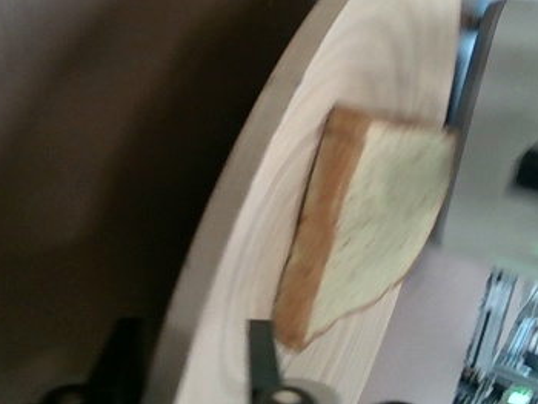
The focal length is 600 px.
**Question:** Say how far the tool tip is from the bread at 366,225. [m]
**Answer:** The distance from the fingertips to the bread at 366,225 is 0.124 meters.

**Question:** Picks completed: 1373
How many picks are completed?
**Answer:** 1373 picks have been completed.

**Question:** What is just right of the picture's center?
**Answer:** A slice of bread

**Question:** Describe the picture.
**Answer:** A slice of bread with a brown crust lies on a light wooden surface with a curved edge, with dark gripper tips at the bottom and a pale grey object at the right.

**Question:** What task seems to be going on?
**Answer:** Handling a slice of bread

